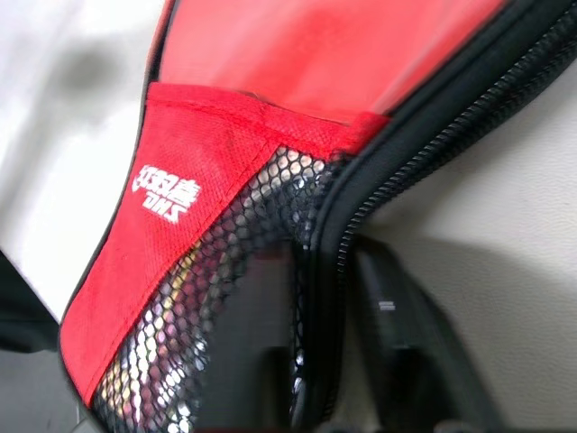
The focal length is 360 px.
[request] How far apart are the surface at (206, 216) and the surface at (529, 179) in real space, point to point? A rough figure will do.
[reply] Around 9 cm, point to point.
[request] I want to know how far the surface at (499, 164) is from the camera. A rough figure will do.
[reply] Somewhere near 9 cm.
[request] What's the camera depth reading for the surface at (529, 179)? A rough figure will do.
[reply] 9 cm, roughly.
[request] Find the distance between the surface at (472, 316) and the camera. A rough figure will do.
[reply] 9 cm from the camera.
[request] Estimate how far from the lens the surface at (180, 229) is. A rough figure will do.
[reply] 11 cm, roughly.
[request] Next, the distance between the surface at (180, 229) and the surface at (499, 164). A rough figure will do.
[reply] ~9 cm
